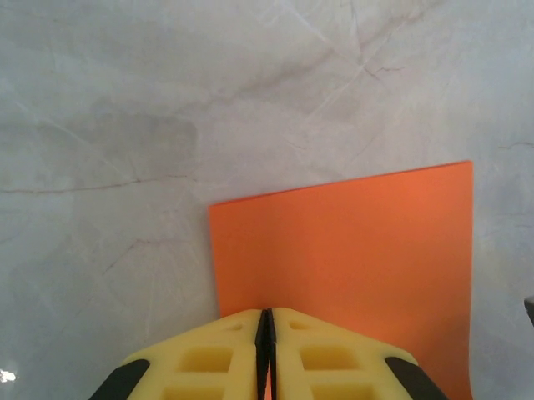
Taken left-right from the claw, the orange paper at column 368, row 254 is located 0.033 m to the right.
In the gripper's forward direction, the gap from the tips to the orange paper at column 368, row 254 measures 0.017 m.
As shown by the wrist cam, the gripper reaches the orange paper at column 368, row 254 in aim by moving up.
